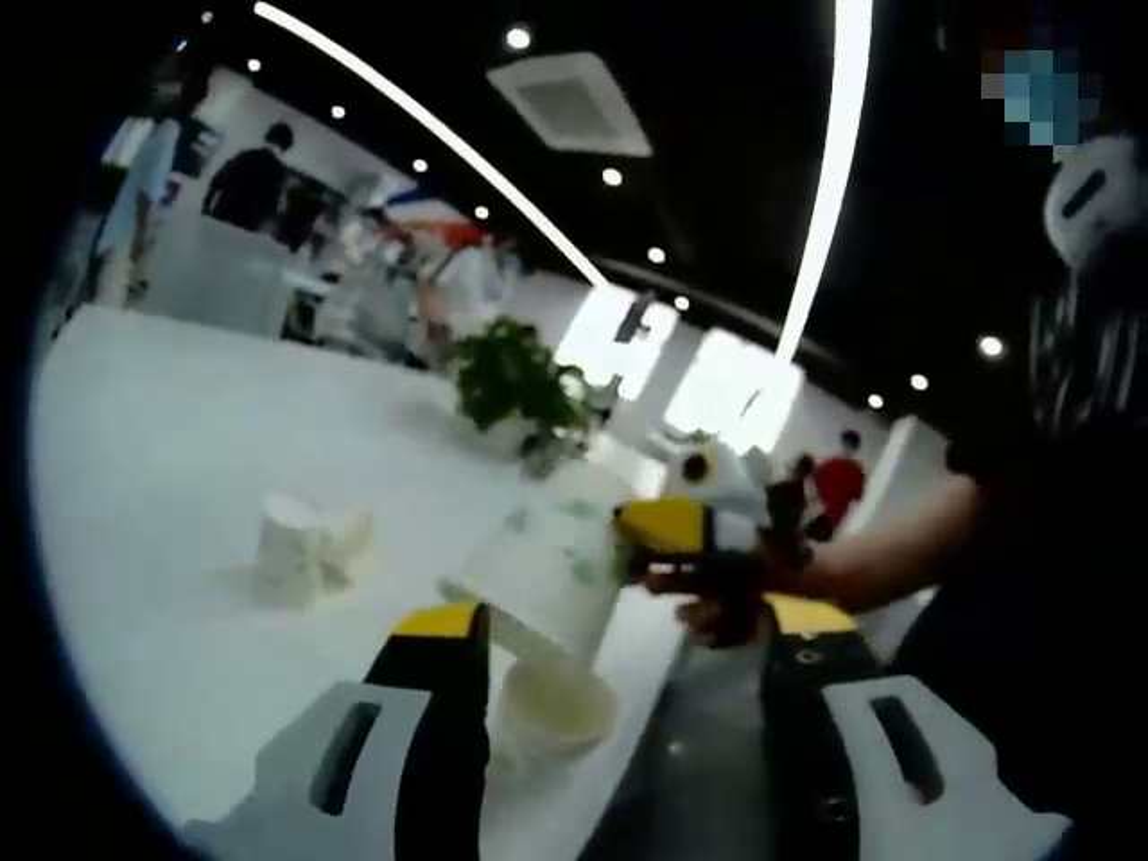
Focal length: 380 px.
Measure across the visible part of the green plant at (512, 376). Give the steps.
True size ≈ 29.7 cm
Edge pixels: (455, 384), (578, 369)
Size in pixels = sqrt((578 - 455)^2 + (384 - 369)^2) = 124 px
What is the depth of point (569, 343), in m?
5.674
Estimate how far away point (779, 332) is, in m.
4.438
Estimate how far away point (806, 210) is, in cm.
226.1
